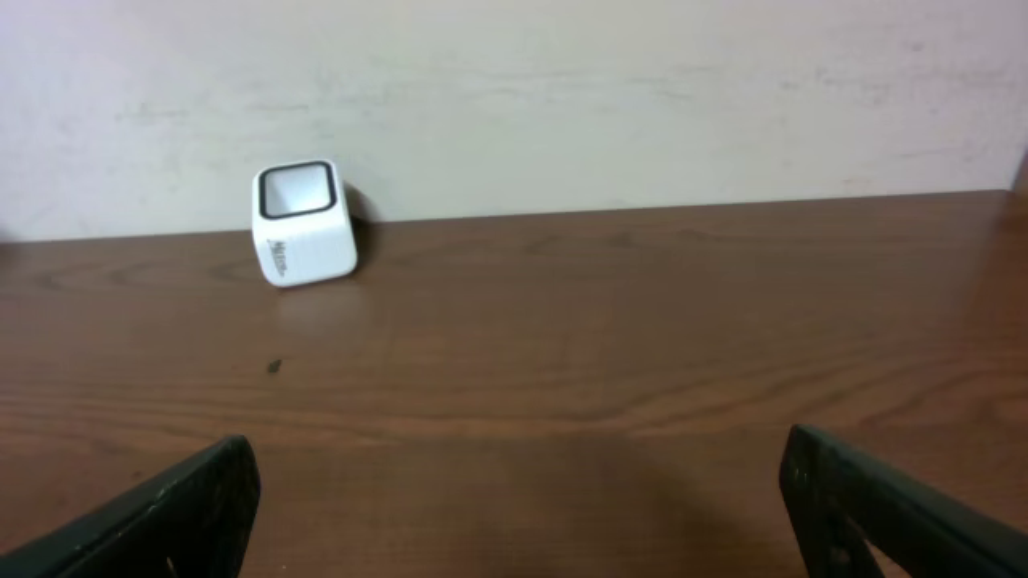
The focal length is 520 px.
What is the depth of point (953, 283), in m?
0.442
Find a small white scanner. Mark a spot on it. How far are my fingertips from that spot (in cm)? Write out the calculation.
Where the fingertips would meet: pixel (508, 478), depth ≈ 9.5 cm
Small white scanner: pixel (305, 246), depth ≈ 47.7 cm
Forward = object depth - fingertip depth = 47.7 - 9.5 = 38.2 cm
Right of the fingertips ≈ -18.6 cm
Down from the fingertips ≈ -7.2 cm
Distance = √(forward² + right² + down²) = √(38.2² + (-18.6)² + (-7.2)²) = 43.1 cm
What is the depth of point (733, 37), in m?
0.512
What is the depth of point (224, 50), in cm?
52.3
